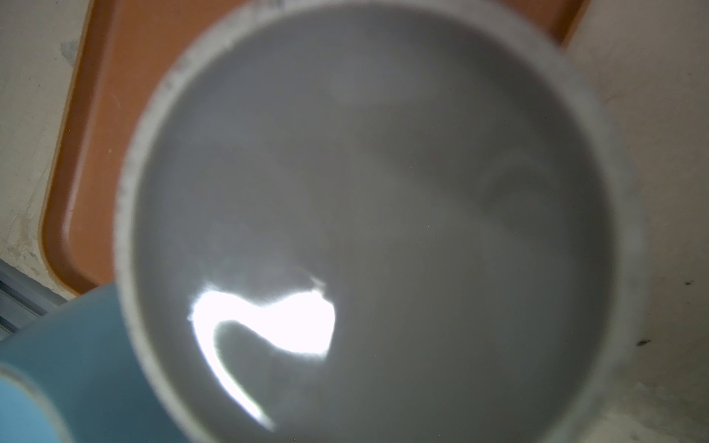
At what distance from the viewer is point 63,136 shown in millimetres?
176

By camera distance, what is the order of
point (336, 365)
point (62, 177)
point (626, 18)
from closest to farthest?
1. point (336, 365)
2. point (626, 18)
3. point (62, 177)

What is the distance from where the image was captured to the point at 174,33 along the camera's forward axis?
0.164 meters

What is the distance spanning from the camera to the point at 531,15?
0.414ft

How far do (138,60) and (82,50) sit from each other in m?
0.034

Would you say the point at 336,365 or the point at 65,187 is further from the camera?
the point at 65,187

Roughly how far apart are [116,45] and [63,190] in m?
0.107

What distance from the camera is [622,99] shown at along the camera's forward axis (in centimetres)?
12.4

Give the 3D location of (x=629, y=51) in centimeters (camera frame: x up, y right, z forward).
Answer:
(7.7, 13.7, 12.2)

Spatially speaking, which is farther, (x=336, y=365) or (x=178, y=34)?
(x=178, y=34)

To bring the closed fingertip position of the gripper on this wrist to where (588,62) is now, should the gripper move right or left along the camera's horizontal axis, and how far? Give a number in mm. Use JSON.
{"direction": "right", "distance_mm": 121}

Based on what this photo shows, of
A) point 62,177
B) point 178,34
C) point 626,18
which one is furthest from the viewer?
point 62,177

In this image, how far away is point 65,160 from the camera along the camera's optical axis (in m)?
0.182

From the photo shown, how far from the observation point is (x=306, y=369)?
62 millimetres

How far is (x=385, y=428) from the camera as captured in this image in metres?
0.062

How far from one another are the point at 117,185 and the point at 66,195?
0.046 m

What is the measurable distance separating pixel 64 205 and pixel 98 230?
0.032 metres

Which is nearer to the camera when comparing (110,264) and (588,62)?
(588,62)

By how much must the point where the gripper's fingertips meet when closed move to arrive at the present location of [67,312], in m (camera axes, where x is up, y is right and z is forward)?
(0.021, -0.094, -0.011)

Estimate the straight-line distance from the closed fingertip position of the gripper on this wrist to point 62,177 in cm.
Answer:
24.3

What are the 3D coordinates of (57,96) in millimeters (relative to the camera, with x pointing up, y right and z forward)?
(87, -223, 190)

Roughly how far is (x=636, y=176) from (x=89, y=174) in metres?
0.345

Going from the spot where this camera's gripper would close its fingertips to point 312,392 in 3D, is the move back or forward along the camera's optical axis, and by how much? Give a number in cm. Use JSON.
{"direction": "back", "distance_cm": 2.5}

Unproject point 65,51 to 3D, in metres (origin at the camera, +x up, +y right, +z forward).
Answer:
(0.116, -0.211, 0.185)

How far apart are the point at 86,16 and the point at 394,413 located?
0.269m

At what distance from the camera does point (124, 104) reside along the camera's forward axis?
17.6cm

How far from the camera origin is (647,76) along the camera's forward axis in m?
0.122
